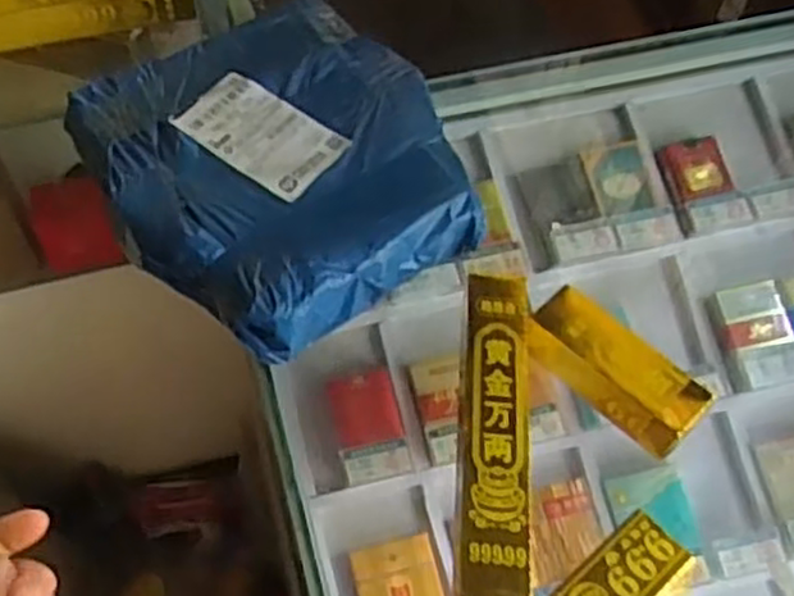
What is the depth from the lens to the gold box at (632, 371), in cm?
61.8
